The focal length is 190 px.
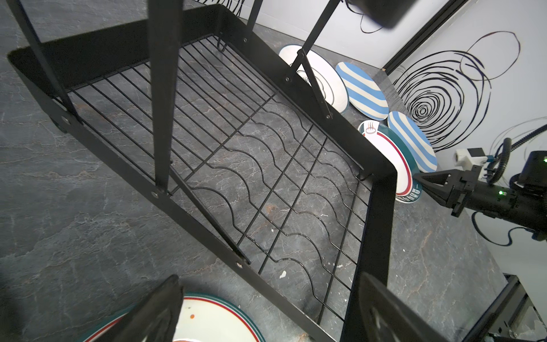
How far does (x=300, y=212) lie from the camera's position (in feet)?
0.927

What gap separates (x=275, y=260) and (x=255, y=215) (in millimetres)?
57

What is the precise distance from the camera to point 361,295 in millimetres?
93

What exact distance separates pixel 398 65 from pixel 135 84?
85.2 centimetres

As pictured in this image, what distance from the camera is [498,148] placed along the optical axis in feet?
1.692

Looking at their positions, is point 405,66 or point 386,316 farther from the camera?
point 405,66

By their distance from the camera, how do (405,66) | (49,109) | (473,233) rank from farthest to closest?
(405,66), (473,233), (49,109)

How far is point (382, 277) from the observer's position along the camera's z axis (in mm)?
233

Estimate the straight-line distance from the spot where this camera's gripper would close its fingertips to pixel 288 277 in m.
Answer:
0.165

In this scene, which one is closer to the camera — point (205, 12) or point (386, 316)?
point (386, 316)

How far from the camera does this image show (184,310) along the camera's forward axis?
17.7cm

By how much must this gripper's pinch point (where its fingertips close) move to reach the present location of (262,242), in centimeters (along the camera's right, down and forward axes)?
(-1.2, 3.3, 14.8)

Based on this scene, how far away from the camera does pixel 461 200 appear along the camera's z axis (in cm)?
38.8

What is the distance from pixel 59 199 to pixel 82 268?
0.066 m

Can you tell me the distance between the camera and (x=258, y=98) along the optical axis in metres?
0.345

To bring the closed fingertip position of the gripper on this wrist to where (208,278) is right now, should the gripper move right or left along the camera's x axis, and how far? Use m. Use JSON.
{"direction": "left", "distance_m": 0.068}

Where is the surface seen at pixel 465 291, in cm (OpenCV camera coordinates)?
(40.1, 23.0, 39.5)

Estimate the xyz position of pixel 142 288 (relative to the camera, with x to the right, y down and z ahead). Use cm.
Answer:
(-12.3, 10.4, 18.2)

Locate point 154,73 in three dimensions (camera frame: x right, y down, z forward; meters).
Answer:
(-0.047, -0.037, 0.076)

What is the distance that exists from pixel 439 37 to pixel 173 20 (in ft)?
2.917

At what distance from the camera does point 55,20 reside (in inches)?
9.75

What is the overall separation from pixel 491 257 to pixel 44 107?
88.1cm

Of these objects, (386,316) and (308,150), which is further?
(308,150)

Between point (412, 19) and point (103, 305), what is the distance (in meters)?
0.929

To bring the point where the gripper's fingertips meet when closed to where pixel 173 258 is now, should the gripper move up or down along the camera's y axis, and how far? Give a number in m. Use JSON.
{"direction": "down", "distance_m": 0.035}

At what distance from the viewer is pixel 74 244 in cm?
17.4

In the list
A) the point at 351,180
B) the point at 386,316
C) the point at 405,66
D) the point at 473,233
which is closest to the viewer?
the point at 386,316
